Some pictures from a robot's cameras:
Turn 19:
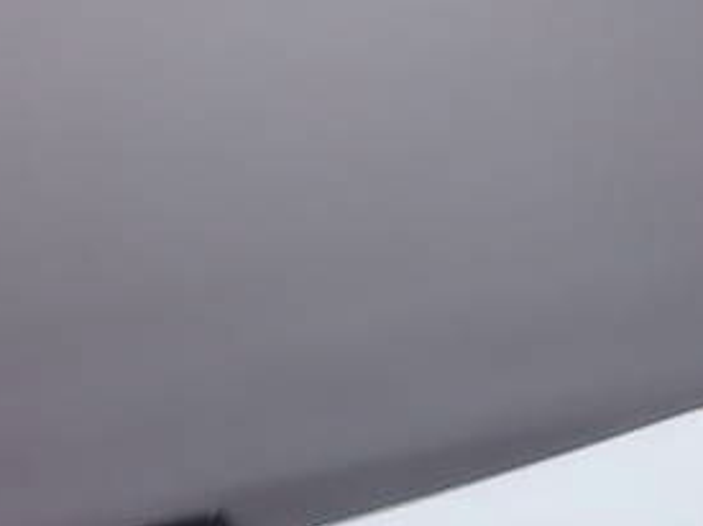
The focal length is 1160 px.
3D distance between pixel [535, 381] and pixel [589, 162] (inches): 7.9
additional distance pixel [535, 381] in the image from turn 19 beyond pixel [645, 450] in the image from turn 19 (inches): 15.3
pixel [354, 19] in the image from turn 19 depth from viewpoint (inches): 28.9
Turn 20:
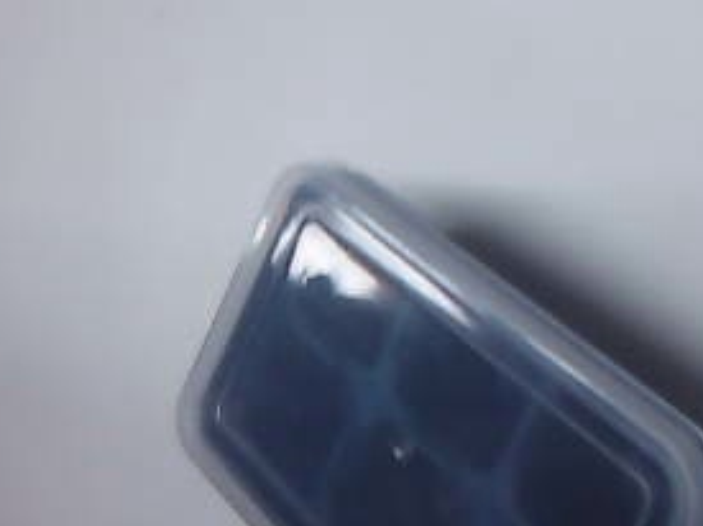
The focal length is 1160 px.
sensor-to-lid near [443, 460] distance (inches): 8.0
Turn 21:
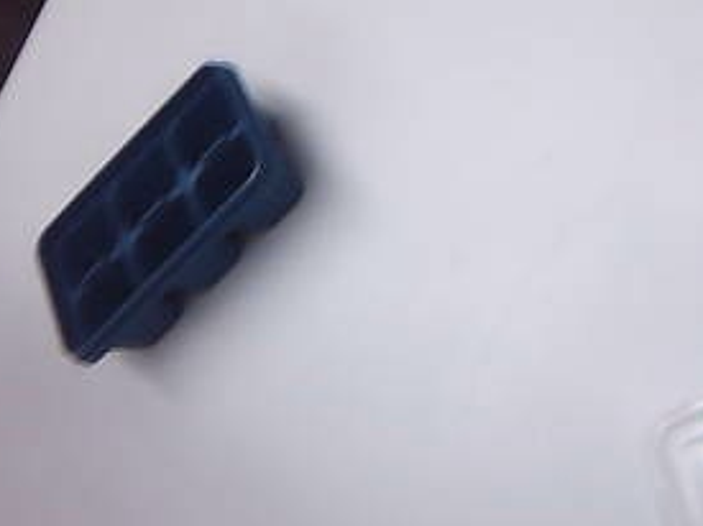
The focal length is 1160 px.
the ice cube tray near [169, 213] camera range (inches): 17.8
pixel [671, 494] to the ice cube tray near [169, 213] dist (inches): 8.8
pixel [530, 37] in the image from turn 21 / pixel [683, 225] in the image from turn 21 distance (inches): 3.8
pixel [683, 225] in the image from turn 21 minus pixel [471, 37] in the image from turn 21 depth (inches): -3.0
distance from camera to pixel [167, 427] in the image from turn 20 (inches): 12.6
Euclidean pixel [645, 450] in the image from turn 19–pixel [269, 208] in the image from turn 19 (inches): 15.2
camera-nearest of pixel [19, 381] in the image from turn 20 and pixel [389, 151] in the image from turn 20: pixel [389, 151] in the image from turn 20
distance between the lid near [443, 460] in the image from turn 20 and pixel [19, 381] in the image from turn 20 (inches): 8.2
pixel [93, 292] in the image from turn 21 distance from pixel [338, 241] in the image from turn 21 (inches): 4.0
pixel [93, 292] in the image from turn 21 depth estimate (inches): 18.3
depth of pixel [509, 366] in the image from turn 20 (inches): 7.7
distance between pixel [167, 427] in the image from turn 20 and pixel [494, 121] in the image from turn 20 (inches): 5.1
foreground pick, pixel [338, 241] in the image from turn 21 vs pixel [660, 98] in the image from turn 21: pixel [660, 98] in the image from turn 21
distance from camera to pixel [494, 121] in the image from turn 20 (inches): 9.9
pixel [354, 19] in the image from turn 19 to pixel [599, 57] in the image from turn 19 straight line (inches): 6.3
